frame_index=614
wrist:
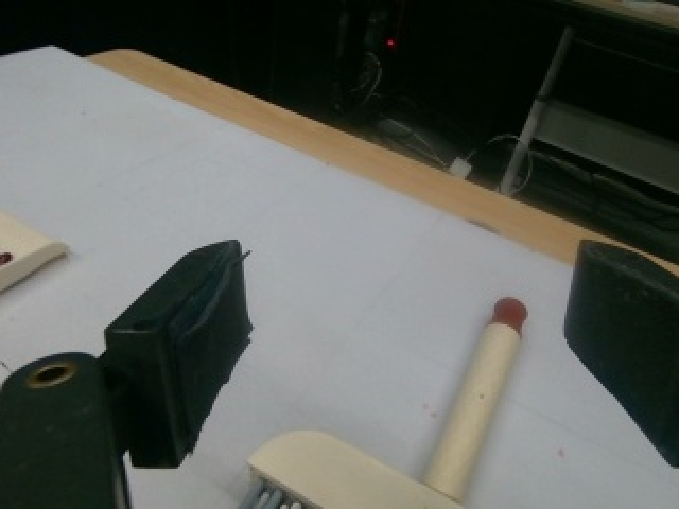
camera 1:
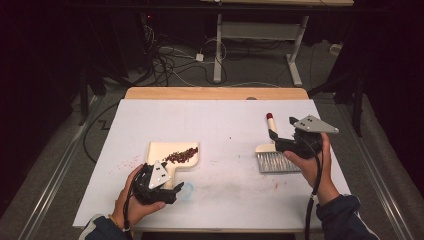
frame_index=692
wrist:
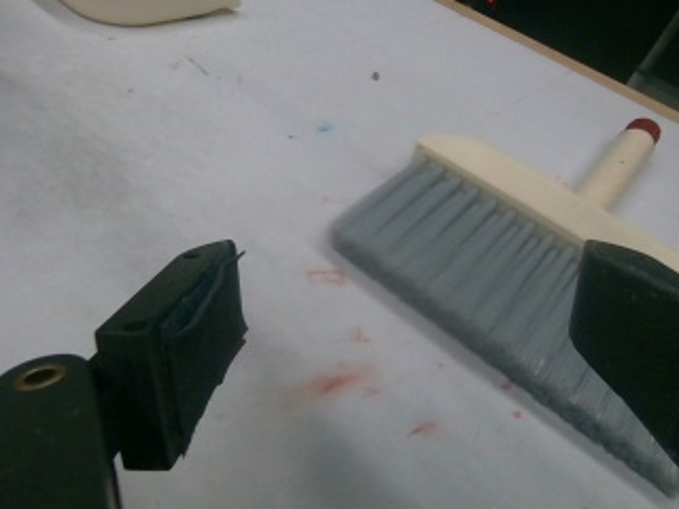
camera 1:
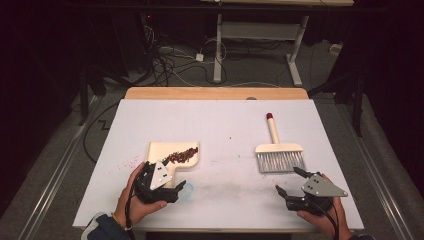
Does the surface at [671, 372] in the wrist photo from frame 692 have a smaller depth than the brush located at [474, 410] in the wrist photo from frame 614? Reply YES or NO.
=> YES
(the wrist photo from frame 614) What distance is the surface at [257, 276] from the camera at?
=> about 32 centimeters
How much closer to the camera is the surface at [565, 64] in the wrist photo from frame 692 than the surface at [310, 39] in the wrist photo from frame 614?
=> 106 centimeters
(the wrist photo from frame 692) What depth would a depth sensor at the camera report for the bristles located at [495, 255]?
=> about 18 centimeters
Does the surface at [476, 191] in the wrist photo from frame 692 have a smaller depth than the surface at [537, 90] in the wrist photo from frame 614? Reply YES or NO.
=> YES
